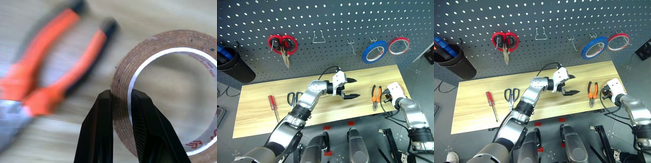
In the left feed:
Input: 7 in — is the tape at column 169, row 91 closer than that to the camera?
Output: yes
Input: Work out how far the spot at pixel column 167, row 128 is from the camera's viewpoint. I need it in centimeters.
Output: approximately 6.3 cm
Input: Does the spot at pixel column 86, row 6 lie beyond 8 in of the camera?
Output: no
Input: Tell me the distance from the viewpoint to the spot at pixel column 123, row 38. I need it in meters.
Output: approximately 0.117 m
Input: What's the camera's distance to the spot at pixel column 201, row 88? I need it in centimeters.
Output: approximately 12.8 cm
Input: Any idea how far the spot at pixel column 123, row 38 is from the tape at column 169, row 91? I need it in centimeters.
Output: approximately 6.5 cm
